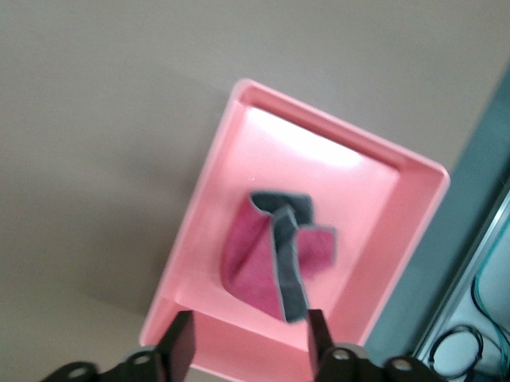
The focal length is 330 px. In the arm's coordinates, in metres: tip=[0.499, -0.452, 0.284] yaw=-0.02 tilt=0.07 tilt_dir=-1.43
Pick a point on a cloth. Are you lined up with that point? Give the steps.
Cloth: at (275, 248)
Going straight down, the gripper lands at: (260, 211)
Gap right in the picture ≈ 0.020 m
Gap up in the picture ≈ -0.049 m
Picture right, in the arm's axes = (cos(yaw), sin(yaw)) = (cos(-0.02), sin(-0.02)) = (1.000, -0.020)
Picture up, in the arm's axes = (-sin(yaw), cos(yaw)) = (0.020, 1.000)
Move = gap right * picture right + gap up * picture up = 0.020 * (1.000, -0.020) + (-0.049) * (0.020, 1.000) = (0.019, -0.049) m
Target = tip + move = (0.499, -0.452) + (0.019, -0.049) = (0.518, -0.501) m
Length of the move = sqrt(0.019^2 + (-0.049)^2) = 0.053 m
Lined up (within 0.02 m)? 0.053 >= 0.02, so no
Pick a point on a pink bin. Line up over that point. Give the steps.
Pink bin: at (378, 192)
Going straight down, the gripper lands at: (260, 211)
Gap right in the picture ≈ 0.163 m
Gap up in the picture ≈ 0.021 m
Picture right, in the arm's axes = (cos(yaw), sin(yaw)) = (cos(-0.02), sin(-0.02)) = (1.000, -0.020)
Picture up, in the arm's axes = (-sin(yaw), cos(yaw)) = (0.020, 1.000)
Move = gap right * picture right + gap up * picture up = 0.163 * (1.000, -0.020) + 0.021 * (0.020, 1.000) = (0.163, 0.018) m
Target = tip + move = (0.499, -0.452) + (0.163, 0.018) = (0.662, -0.434) m
Length of the move = sqrt(0.163^2 + 0.018^2) = 0.164 m
Already lined up (within 0.02 m)? 0.164 >= 0.02, so no
